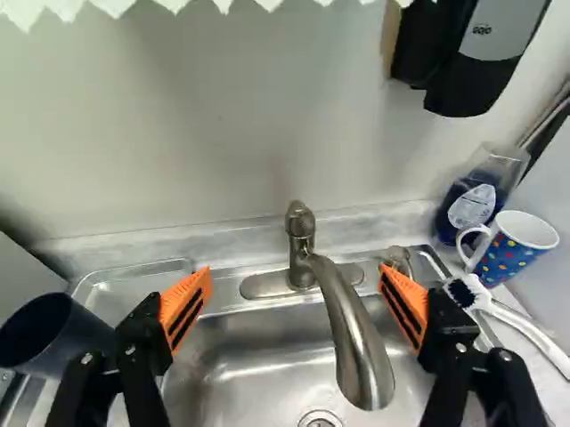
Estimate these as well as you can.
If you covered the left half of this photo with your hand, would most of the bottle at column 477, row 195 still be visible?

yes

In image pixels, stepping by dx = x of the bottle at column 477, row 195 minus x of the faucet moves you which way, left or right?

right

